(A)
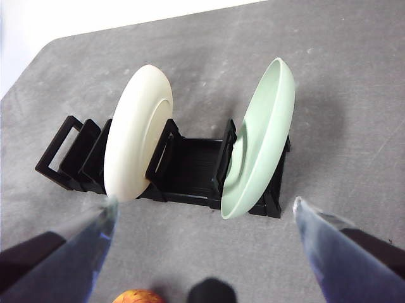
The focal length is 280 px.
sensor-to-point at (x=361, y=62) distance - 48 cm
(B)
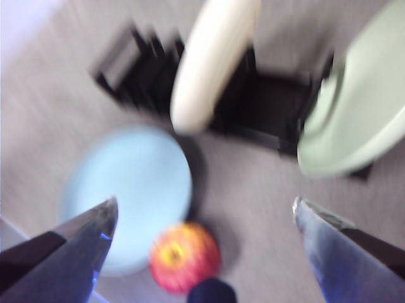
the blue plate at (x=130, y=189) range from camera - 41 cm
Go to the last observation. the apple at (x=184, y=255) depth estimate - 28 cm
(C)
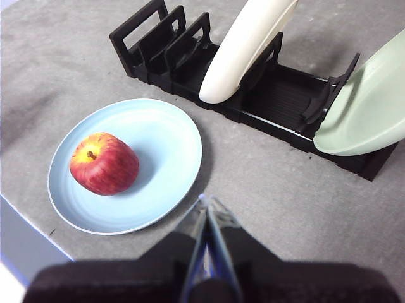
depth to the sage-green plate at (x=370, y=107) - 34 cm
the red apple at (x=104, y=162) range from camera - 31 cm
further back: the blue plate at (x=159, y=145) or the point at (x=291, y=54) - the point at (x=291, y=54)
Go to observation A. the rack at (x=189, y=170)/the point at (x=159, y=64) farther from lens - the point at (x=159, y=64)
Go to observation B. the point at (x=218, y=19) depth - 24 cm
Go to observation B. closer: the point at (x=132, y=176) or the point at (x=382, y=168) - the point at (x=382, y=168)
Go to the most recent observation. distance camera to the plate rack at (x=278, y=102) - 41 cm
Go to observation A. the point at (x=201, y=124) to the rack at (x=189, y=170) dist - 10 cm
